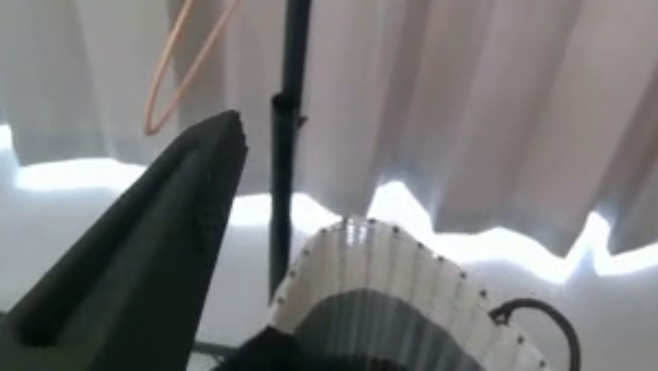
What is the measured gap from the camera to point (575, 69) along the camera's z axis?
1.101 meters

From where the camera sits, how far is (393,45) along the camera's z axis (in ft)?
3.658

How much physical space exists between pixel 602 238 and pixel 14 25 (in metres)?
1.161

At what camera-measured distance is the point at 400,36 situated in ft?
3.608

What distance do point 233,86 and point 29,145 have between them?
1.482 ft

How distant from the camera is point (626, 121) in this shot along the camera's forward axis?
1149 millimetres

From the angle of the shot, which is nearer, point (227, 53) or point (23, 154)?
point (227, 53)

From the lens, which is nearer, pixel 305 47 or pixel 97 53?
pixel 305 47

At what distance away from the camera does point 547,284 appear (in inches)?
55.60

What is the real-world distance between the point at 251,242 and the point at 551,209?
59.0cm

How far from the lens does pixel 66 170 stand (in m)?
1.483

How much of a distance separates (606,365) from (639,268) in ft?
0.784

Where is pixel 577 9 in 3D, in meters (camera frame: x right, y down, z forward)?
(0.379, -0.267, 1.022)

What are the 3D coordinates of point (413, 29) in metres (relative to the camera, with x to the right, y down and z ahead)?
(0.136, -0.245, 1.102)

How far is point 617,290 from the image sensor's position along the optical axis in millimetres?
1410

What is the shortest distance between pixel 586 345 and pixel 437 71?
62.3 cm

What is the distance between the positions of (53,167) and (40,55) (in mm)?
260

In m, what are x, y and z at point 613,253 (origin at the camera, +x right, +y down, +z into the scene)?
(0.602, 0.147, 1.435)

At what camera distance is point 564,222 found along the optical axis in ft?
4.474

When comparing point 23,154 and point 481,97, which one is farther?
point 23,154

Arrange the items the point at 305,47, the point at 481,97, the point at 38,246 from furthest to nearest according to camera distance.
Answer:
the point at 38,246, the point at 481,97, the point at 305,47

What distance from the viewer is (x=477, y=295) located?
90.4 centimetres

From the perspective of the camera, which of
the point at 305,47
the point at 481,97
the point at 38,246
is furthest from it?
the point at 38,246
